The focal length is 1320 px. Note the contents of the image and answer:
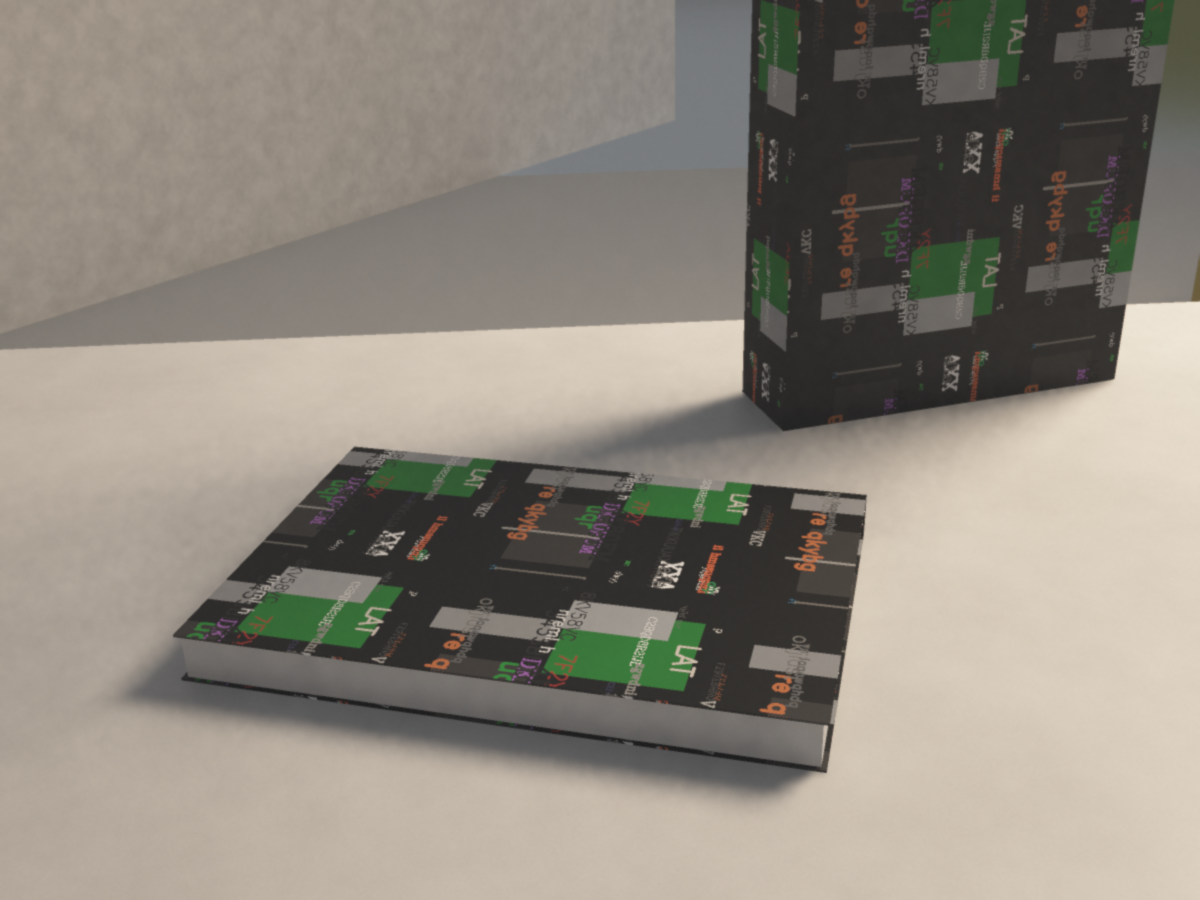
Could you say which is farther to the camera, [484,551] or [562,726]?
[484,551]

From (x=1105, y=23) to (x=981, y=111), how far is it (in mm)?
72

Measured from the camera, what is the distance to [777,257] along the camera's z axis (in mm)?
641

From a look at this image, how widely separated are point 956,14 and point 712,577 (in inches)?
11.41

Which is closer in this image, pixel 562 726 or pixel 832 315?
pixel 562 726

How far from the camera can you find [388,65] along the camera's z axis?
4.35 metres

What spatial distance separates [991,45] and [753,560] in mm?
278

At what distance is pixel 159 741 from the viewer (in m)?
0.46

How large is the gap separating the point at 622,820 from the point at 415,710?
9.2cm

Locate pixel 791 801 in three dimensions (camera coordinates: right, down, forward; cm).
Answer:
(6.1, 11.2, 42.1)

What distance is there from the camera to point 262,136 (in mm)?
4025

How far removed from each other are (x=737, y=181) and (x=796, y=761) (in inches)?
176.03

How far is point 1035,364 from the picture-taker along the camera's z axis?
2.286 feet

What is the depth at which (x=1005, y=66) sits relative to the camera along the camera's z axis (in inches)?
24.39

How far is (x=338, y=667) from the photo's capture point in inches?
18.41

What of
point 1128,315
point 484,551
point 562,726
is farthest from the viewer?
point 1128,315

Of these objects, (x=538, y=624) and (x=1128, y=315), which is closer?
(x=538, y=624)

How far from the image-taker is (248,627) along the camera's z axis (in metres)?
0.48

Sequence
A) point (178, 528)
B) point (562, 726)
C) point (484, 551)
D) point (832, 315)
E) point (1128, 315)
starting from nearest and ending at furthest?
1. point (562, 726)
2. point (484, 551)
3. point (178, 528)
4. point (832, 315)
5. point (1128, 315)

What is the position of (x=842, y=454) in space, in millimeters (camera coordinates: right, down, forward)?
(118, 2, 643)

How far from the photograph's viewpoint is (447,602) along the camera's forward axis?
494 mm

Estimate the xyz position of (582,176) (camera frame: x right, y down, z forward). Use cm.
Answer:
(-6.4, -100.6, 487.4)

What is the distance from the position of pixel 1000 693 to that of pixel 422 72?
4.30m
